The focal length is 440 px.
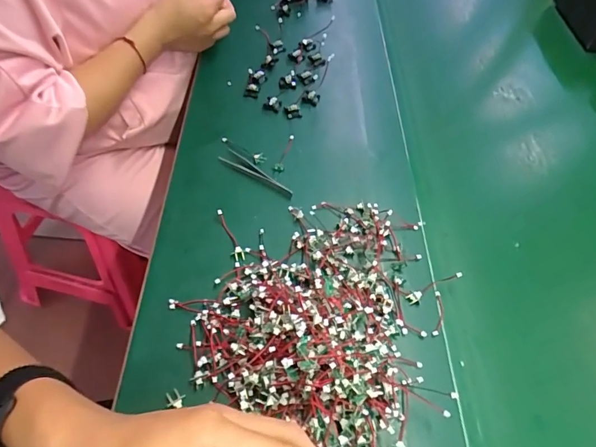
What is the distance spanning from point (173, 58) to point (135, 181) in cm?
20.2

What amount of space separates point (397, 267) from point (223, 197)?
0.212 metres

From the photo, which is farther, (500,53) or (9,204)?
(500,53)

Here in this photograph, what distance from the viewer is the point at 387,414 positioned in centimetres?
37.0

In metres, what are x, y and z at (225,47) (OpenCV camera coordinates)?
(-0.114, -0.276, 0.676)

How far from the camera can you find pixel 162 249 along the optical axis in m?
0.467

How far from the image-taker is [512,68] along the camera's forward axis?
1072 millimetres

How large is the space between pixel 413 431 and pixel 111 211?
1.734ft

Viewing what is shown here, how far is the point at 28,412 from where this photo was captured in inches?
9.48

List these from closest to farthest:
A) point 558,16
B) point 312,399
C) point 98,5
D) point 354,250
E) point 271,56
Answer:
1. point 312,399
2. point 354,250
3. point 98,5
4. point 271,56
5. point 558,16

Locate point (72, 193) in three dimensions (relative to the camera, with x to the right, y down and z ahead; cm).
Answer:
(-35.7, -4.8, 66.2)

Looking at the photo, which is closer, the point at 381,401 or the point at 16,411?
the point at 16,411

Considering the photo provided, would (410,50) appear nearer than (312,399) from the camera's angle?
No

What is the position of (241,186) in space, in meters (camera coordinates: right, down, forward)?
(-0.069, -0.044, 0.523)

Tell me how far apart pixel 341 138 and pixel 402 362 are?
1.044ft

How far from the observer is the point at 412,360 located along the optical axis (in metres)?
0.412

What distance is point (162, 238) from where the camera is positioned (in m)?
0.479

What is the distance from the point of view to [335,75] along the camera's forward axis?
66.4cm

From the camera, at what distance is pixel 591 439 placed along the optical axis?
0.418m

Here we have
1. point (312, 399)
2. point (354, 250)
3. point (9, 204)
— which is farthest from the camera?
point (9, 204)

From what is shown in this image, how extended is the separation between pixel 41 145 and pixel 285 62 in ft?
1.260

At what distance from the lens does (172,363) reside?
386 mm

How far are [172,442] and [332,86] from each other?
55.5cm
